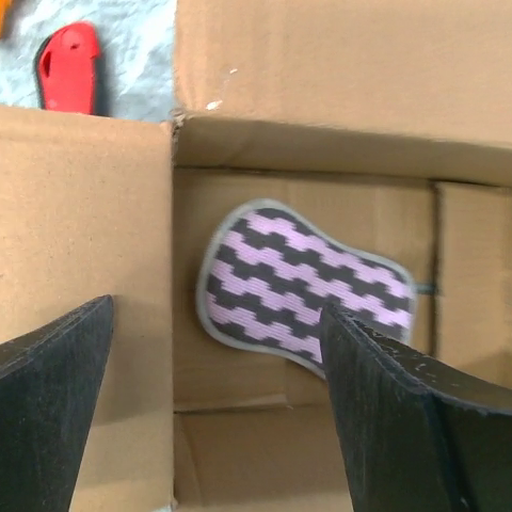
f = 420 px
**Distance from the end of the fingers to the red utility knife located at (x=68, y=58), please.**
19.0 centimeters.

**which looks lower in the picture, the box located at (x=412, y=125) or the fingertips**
The fingertips.

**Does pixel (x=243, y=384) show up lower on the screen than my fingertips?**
Yes.

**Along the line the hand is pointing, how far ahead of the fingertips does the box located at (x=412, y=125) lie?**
9.2 centimeters.

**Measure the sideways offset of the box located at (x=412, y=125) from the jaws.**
8.9 centimeters to the right.

